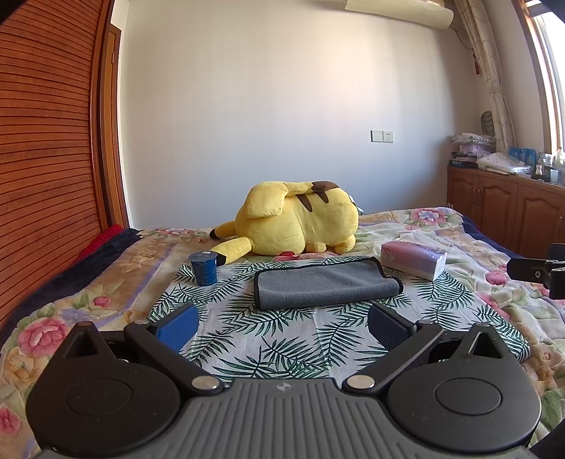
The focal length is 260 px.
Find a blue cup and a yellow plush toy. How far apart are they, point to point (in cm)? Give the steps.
Blue cup: pixel (204, 270), depth ≈ 55.3 cm
Yellow plush toy: pixel (296, 222), depth ≈ 76.4 cm
Difference in the image plane ≈ 24.2 cm
Depth difference = 76.4 - 55.3 = 21.1 cm
Straight-line distance = √(difference in the image plane² + depth difference²) = √(24.2² + 21.1²) = 32.1 cm
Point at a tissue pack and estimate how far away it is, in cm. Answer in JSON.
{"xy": [413, 259], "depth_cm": 55.2}
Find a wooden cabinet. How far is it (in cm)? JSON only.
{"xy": [509, 208], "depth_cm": 108.9}
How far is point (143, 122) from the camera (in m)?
1.54
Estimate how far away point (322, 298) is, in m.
0.47
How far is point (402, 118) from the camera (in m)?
1.58
